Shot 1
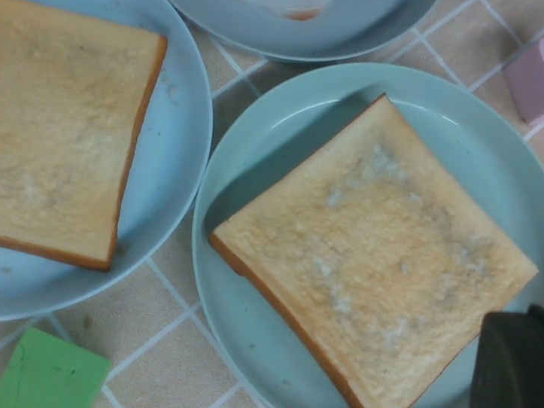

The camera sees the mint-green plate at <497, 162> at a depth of 14.2in.
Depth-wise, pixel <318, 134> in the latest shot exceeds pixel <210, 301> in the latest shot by 1.9in.
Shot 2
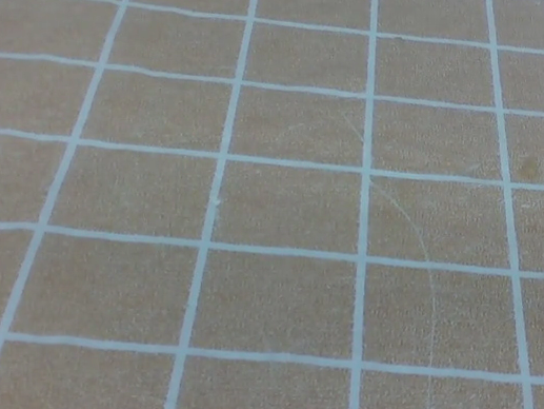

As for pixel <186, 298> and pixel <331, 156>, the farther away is pixel <331, 156>.
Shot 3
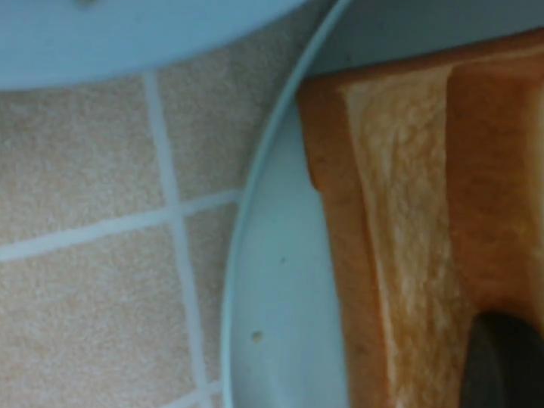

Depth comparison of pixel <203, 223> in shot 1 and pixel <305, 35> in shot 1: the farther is pixel <305, 35> in shot 1.
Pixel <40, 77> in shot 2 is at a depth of 13.4in.
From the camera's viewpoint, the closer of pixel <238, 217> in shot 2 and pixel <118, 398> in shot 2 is pixel <118, 398> in shot 2.
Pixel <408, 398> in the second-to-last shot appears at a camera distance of 10.0in.
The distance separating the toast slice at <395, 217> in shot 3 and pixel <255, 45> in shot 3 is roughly 1.7in.
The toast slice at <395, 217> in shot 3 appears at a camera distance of 4.8in.
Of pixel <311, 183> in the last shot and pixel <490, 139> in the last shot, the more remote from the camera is pixel <311, 183> in the last shot.
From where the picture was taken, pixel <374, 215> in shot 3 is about 4.8in away.
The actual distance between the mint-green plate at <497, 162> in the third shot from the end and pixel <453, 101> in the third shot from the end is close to 1.6in.
